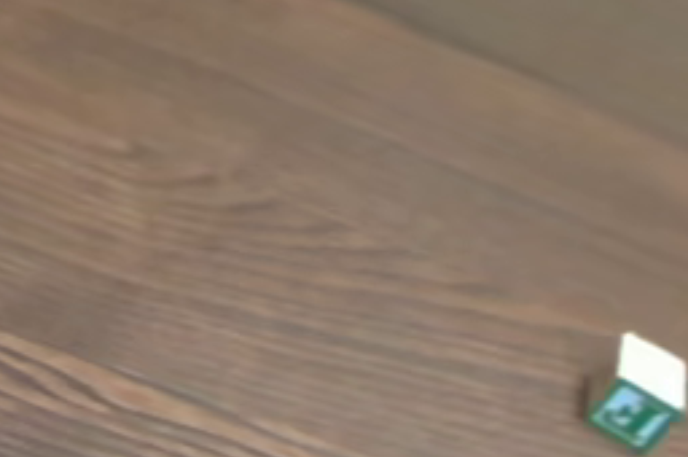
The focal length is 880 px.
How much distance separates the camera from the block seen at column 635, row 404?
The depth is 35.0 cm.
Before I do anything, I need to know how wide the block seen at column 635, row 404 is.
Around 3.3 cm, I'd say.
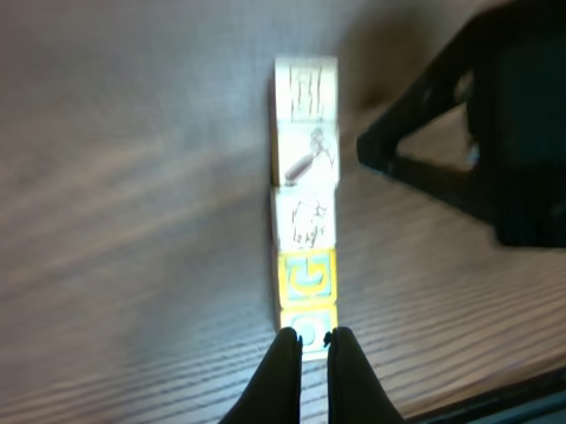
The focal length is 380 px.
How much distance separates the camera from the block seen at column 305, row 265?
The depth is 18.9 cm.
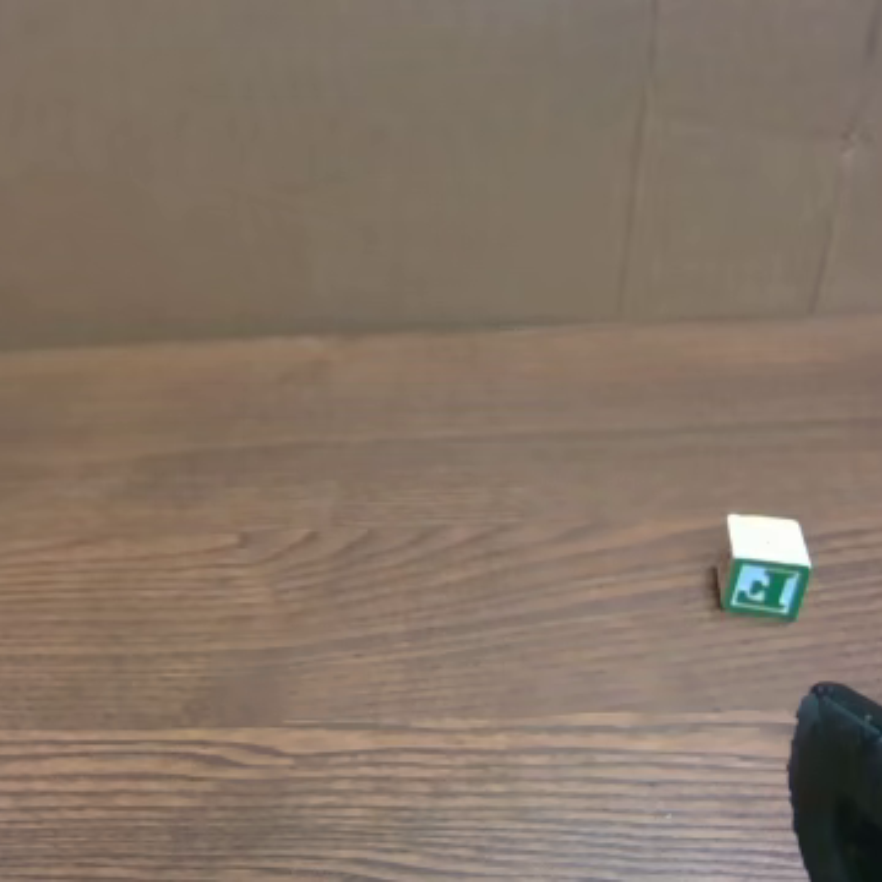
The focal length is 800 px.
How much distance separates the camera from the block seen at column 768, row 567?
The depth is 32.1 cm.
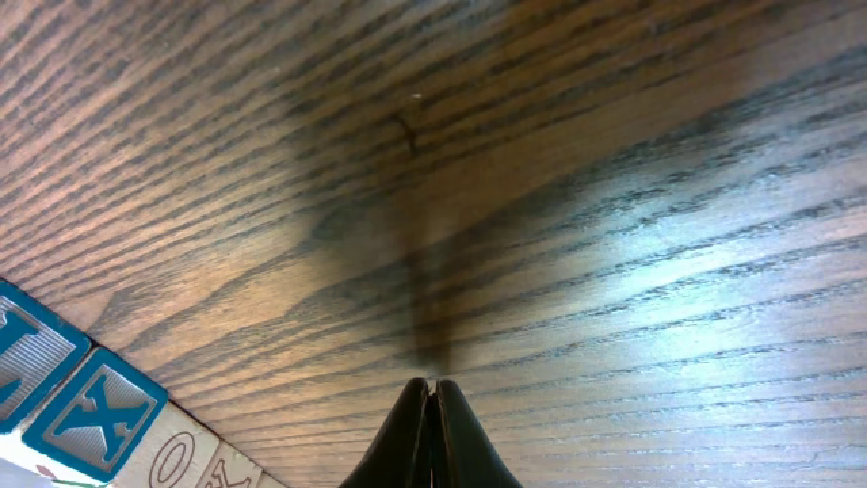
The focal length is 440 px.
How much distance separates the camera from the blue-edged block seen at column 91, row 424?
The depth is 12.9 cm.
